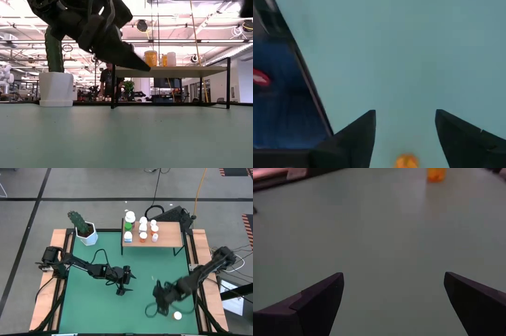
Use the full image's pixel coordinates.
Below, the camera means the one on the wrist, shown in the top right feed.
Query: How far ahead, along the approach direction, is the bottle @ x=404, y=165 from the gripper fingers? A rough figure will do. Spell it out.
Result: nine centimetres
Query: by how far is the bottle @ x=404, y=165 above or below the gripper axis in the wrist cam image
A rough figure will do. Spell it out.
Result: fourteen centimetres down
